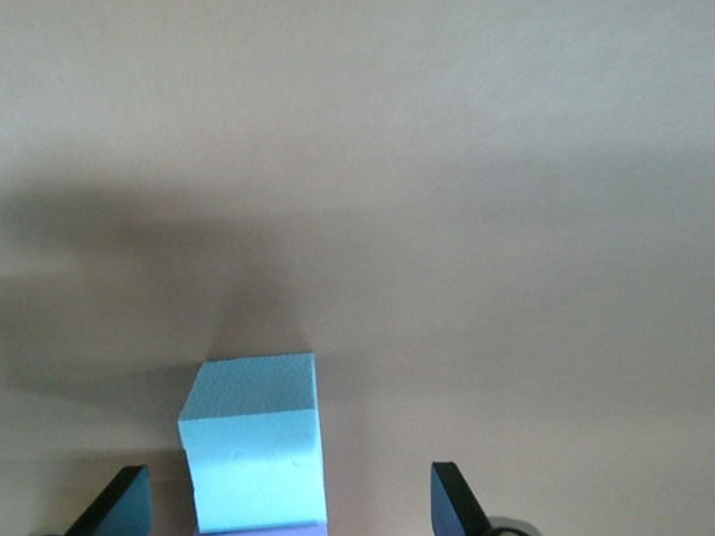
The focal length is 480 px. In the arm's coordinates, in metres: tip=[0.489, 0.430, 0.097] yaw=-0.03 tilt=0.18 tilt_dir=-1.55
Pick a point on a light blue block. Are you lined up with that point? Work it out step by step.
Light blue block: at (257, 458)
Spot straight below the gripper: (295, 408)
Offset right in the picture ≈ -0.016 m
Offset up in the picture ≈ -0.021 m
Picture right, in the arm's axes = (cos(yaw), sin(yaw)) = (cos(-0.03), sin(-0.03)) = (1.000, -0.030)
Picture up, in the arm's axes = (-sin(yaw), cos(yaw)) = (0.030, 1.000)
Move = offset right × picture right + offset up × picture up = -0.016 × (1.000, -0.030) + (-0.021) × (0.030, 1.000) = (-0.017, -0.021) m
New position = tip + move = (0.489, 0.430) + (-0.017, -0.021) = (0.472, 0.409) m
Length of the move = √((-0.017)² + (-0.021)²) = 0.027 m
Lined up (within 0.02 m)? 0.027 ≥ 0.02, so no
